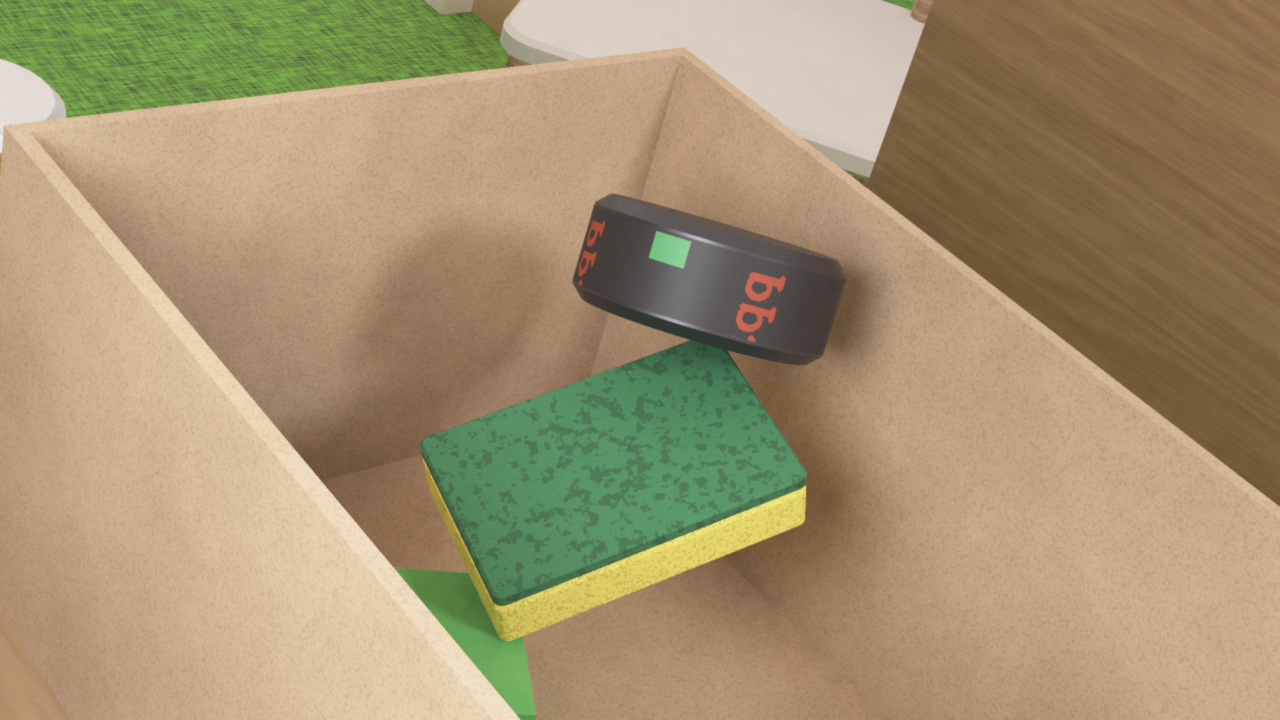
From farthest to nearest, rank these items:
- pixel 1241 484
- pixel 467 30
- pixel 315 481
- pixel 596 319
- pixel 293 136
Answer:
1. pixel 467 30
2. pixel 596 319
3. pixel 293 136
4. pixel 1241 484
5. pixel 315 481

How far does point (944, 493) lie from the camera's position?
2.090 feet

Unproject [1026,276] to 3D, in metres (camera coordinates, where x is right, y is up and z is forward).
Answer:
(0.227, 0.049, 1.112)

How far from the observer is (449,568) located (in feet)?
2.26

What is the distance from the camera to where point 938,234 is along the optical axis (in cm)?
115.7

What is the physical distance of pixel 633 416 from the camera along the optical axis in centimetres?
60.0

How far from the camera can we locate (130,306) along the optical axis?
1.638 ft

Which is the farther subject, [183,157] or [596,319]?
[596,319]

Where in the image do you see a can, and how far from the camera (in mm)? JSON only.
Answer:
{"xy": [708, 281], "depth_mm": 573}

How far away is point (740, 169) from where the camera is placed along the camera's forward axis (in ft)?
2.24

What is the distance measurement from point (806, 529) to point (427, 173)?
0.19 m

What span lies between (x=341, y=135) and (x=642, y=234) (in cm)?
11.0

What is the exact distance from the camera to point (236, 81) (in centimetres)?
264.8

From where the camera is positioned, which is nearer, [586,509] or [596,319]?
[586,509]

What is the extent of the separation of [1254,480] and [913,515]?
0.44 metres

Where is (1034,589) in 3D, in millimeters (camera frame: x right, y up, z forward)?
(128, -74, 614)

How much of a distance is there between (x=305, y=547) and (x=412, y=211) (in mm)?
229

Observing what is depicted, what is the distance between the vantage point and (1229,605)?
0.56 meters
